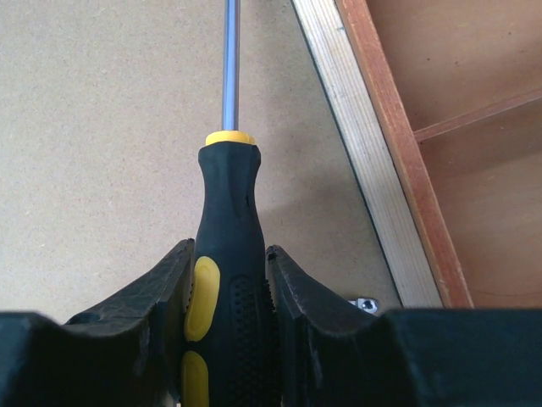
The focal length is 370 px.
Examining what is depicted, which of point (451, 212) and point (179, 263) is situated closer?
point (179, 263)

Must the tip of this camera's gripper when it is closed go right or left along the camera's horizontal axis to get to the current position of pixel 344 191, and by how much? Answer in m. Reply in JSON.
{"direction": "right", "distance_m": 0.048}

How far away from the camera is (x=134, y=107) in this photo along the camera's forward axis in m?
0.179

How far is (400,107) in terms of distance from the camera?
0.118 meters

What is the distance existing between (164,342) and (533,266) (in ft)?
0.487

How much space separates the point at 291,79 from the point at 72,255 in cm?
15.4

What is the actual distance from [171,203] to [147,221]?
1.7cm

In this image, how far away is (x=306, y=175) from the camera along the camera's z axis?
165 millimetres

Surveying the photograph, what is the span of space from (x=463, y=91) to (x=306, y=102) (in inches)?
2.42

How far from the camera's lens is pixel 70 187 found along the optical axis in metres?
0.195

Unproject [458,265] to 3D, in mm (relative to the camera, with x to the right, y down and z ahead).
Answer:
(59, 20, 120)

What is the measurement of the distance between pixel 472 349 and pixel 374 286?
0.451 feet

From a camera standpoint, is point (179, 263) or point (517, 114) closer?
point (179, 263)

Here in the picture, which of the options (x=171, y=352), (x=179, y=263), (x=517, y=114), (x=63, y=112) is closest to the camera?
(x=171, y=352)

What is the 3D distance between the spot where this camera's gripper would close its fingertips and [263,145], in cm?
5.2

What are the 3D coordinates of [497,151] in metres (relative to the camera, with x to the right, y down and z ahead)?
(0.089, -0.020, 0.152)

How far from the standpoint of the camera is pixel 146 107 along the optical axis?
0.584 ft

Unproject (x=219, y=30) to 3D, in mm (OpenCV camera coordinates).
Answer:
(-23, -79, 165)

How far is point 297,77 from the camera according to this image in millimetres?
161

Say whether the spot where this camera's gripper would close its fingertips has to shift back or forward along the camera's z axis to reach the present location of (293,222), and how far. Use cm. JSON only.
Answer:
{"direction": "forward", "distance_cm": 2.1}

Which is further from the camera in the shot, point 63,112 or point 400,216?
point 63,112

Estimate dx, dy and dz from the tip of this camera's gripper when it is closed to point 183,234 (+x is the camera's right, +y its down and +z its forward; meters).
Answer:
(-0.028, -0.004, 0.035)

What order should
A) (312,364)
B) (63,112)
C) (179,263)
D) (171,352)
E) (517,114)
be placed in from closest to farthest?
(312,364)
(171,352)
(179,263)
(517,114)
(63,112)

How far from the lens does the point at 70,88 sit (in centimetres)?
18.6

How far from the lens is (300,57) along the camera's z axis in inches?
6.28

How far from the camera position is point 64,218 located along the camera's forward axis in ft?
0.651
